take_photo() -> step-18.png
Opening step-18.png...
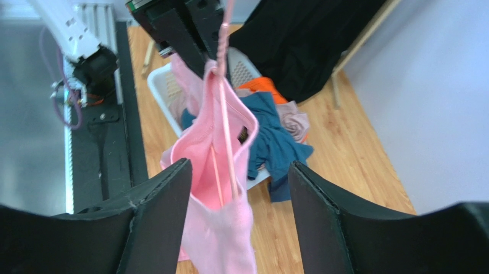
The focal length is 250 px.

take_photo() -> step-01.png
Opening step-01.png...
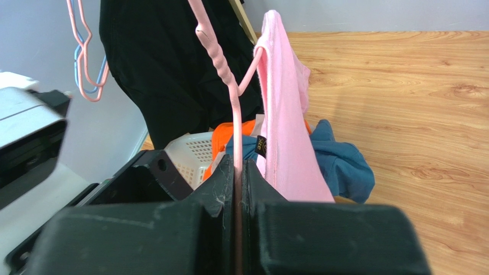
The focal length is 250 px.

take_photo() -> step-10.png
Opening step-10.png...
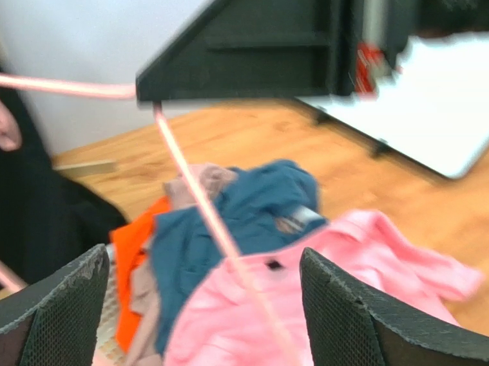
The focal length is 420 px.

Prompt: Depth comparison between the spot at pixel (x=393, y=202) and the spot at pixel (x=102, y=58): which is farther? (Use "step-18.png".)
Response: the spot at pixel (x=393, y=202)

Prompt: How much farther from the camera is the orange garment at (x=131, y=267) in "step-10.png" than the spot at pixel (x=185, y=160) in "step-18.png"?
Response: 391 millimeters

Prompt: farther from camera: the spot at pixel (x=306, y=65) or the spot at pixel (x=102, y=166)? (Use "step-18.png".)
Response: the spot at pixel (x=306, y=65)

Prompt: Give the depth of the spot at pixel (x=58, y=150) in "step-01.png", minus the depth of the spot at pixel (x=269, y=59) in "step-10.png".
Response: -57 millimeters

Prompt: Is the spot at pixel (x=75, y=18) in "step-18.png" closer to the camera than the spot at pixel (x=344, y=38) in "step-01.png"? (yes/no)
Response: yes

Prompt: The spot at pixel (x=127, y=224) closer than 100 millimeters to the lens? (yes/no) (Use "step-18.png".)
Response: yes

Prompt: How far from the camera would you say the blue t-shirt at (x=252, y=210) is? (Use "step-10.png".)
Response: around 561 millimeters

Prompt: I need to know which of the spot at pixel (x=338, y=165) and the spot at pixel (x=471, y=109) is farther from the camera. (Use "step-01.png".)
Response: the spot at pixel (x=471, y=109)

